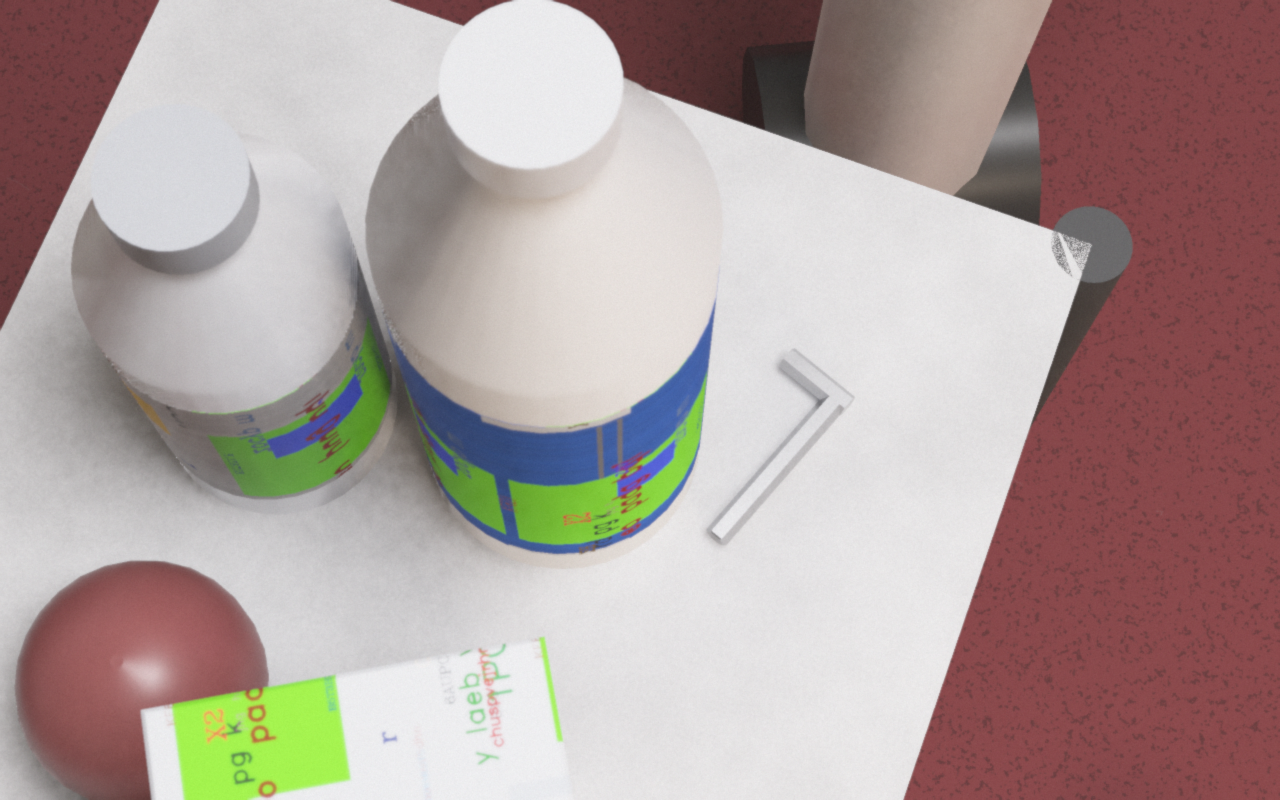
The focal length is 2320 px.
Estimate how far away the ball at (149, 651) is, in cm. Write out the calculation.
Real span: about 5.5 cm
Opposite edges: (38, 760), (219, 584)
Span in pixels = sqrt((219 - 38)^2 + (760 - 584)^2) = 252 px
Distance from the camera = focal length * real span / span in pixels = 2320 * 5.5 / 252 = 50.6 cm
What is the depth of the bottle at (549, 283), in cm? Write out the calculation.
Real span: about 6.5 cm
Opposite edges: (369, 264), (715, 302)
Span in pixels = sqrt((715 - 369)^2 + (302 - 264)^2) = 348 px
Distance from the camera = focal length * real span / span in pixels = 2320 * 6.5 / 348 = 43.3 cm
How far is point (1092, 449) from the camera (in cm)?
107.6
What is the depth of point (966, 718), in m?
1.040
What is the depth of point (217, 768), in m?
0.384
